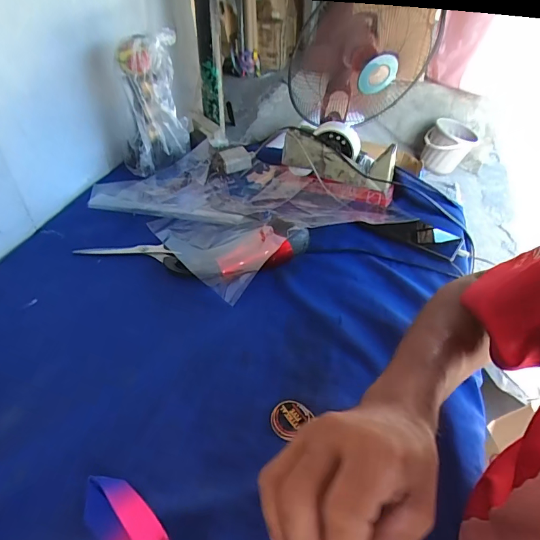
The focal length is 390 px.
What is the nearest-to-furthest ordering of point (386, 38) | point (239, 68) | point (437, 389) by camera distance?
point (437, 389) < point (386, 38) < point (239, 68)

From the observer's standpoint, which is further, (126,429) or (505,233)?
(505,233)

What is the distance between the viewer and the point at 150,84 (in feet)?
2.147

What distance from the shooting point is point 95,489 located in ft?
1.201

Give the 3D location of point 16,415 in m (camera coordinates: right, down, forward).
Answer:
(-0.269, 0.155, 0.418)

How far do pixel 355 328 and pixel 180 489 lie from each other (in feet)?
0.933

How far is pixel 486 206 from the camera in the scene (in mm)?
2269

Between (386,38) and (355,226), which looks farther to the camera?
(386,38)

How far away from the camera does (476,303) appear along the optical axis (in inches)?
13.86

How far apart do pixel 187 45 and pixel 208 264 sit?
0.532 meters

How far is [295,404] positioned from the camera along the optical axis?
446 millimetres

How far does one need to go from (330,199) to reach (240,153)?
0.198m

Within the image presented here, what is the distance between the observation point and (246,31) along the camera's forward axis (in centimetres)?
228.9

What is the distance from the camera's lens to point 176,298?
0.545 m

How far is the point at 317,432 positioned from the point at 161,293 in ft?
1.210

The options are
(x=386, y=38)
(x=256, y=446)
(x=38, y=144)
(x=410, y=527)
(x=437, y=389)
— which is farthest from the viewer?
(x=386, y=38)

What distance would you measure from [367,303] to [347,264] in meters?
0.082

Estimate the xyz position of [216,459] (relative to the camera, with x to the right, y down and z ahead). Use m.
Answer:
(-0.055, 0.193, 0.401)

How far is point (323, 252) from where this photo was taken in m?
0.628

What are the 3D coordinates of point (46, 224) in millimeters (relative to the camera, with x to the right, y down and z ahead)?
(-364, -74, 639)

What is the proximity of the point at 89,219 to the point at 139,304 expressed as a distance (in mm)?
214

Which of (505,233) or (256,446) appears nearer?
(256,446)

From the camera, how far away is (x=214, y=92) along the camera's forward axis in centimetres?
79.6
